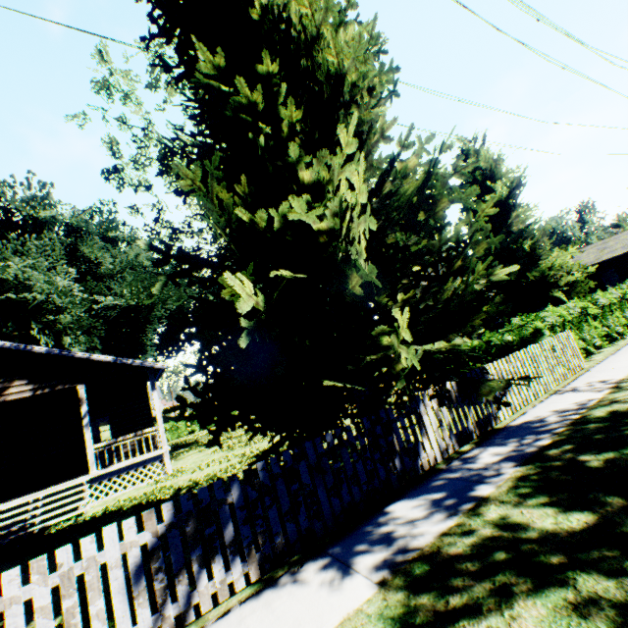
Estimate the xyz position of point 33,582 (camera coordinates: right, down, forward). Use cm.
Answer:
(-262, 251, 294)

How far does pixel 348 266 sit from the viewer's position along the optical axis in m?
3.83

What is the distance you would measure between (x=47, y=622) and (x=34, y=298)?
26.8 meters

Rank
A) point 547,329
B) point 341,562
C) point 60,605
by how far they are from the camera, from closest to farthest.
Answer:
point 341,562
point 60,605
point 547,329

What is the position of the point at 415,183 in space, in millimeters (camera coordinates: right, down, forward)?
(1582, -2025, 4891)

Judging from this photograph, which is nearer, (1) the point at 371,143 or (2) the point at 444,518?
(2) the point at 444,518

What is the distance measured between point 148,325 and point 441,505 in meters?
36.2

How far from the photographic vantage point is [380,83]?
5.83 metres

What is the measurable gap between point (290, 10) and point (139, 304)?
28581 millimetres

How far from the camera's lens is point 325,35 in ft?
20.2

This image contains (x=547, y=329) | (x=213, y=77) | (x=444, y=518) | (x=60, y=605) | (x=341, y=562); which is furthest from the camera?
(x=547, y=329)

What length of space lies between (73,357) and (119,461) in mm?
5517

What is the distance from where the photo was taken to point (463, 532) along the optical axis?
3.47 meters

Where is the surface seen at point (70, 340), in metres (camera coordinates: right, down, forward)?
(-19.52, 2.08, 25.14)

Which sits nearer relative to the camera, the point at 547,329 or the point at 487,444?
the point at 487,444

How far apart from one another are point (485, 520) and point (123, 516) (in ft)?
31.2

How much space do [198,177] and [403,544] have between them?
5.37 m

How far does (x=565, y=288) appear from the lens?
2581 cm

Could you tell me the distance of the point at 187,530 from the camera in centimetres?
363

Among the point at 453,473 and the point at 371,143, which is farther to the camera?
the point at 371,143

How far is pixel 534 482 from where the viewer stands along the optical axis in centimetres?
406

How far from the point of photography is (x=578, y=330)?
11211 millimetres

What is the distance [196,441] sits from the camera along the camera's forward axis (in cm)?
2397
